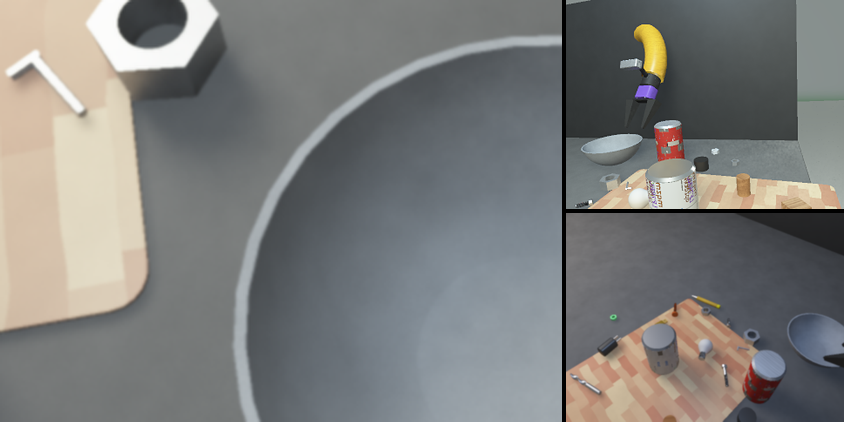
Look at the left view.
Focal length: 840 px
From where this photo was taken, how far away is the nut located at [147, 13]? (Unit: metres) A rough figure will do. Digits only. 0.31
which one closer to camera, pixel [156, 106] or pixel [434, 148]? pixel [434, 148]
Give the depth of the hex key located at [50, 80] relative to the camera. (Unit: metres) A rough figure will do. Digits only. 0.30
